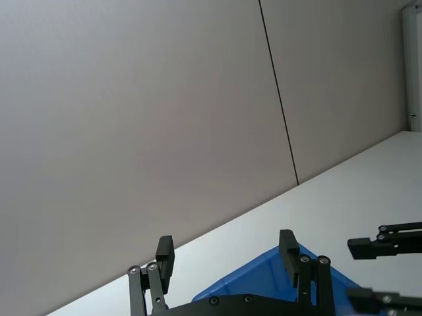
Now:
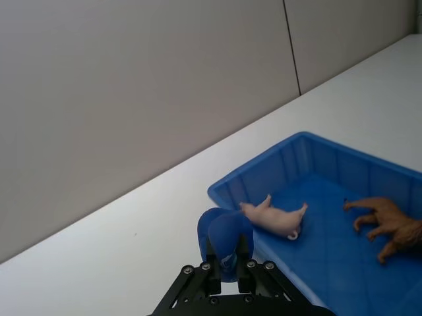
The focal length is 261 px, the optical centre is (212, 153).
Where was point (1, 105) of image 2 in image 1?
[8, 190]
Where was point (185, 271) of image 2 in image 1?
on the gripper
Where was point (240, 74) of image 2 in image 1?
[238, 165]
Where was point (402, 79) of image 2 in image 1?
[396, 179]
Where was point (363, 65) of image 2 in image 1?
[359, 158]
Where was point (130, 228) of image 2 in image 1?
out of view
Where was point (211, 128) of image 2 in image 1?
[208, 215]
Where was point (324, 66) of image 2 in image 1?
[321, 157]
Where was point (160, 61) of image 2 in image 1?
[162, 153]
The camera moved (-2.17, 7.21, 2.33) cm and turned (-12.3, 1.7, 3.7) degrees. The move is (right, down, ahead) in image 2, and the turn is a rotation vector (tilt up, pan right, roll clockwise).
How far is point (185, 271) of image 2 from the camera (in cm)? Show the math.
In image 1: it moves with the camera, so can't triangulate
Estimated depth ≈ 14.5 cm
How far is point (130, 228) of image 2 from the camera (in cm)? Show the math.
In image 1: out of view, so can't triangulate
Estimated depth ≈ 45.4 cm
